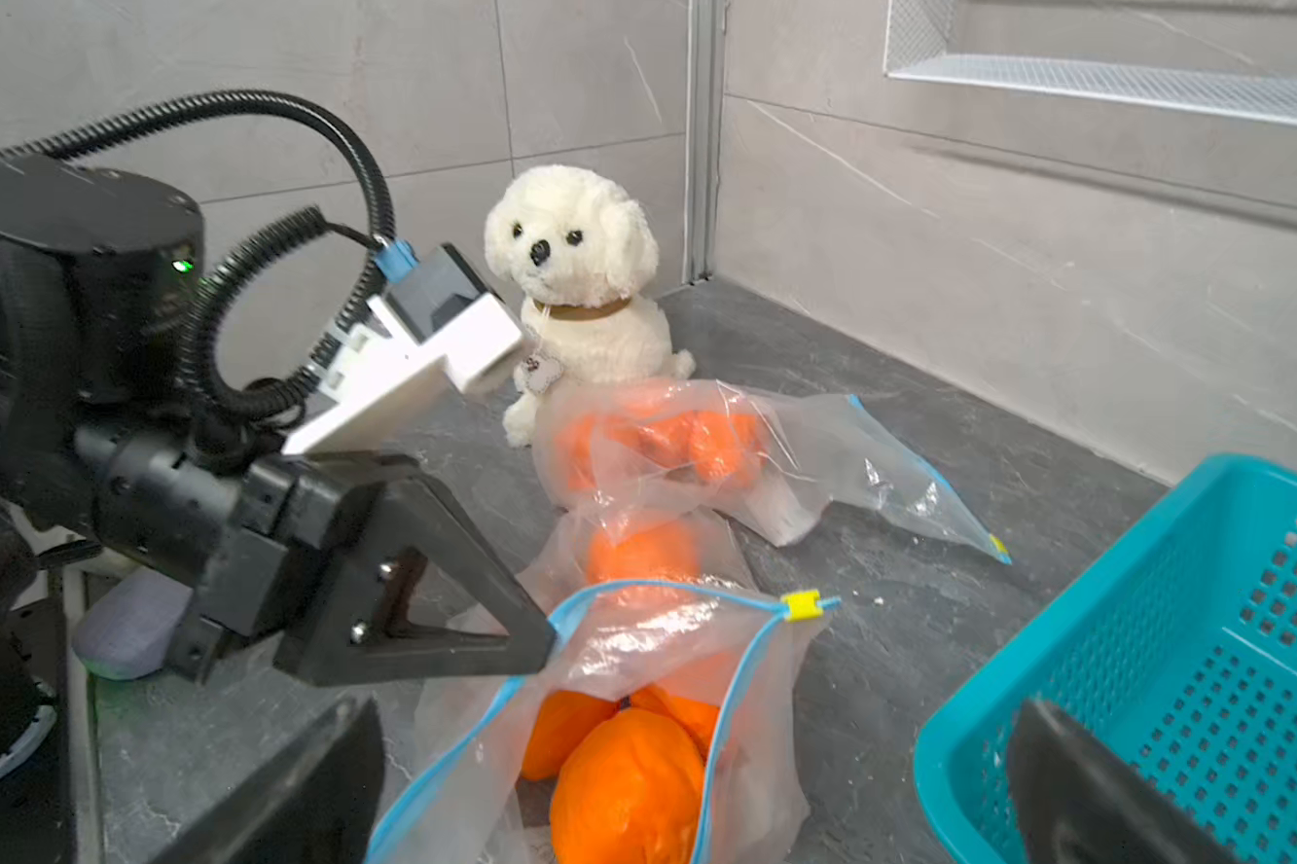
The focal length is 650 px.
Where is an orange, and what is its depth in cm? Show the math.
Pixel: (626, 799)
Opposite edges: (550, 807), (695, 835)
Size in the image = √((695 - 550)² + (835 - 807)²) = 148 px
Real size ≈ 6.6 cm
Depth = focal length × real size / size in the image = 650 × 6.6 / 148 = 29.0 cm
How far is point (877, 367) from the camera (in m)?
0.71
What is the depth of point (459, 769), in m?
0.23
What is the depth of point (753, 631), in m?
0.28
